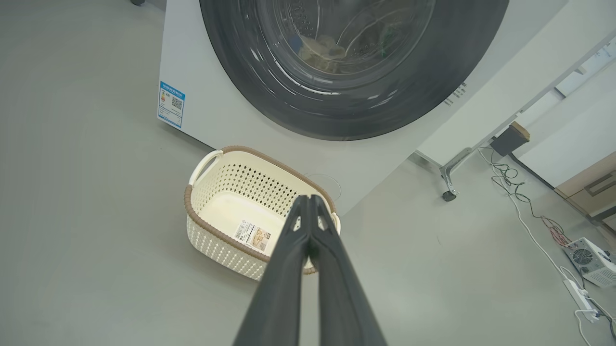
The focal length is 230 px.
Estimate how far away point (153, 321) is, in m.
0.364
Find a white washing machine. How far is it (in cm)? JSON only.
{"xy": [321, 82], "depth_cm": 46.0}
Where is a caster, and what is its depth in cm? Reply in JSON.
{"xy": [448, 196], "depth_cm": 115.9}
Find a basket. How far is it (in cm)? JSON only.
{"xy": [240, 196], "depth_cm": 58.3}
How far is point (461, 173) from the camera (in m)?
1.554
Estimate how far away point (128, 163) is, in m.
0.518
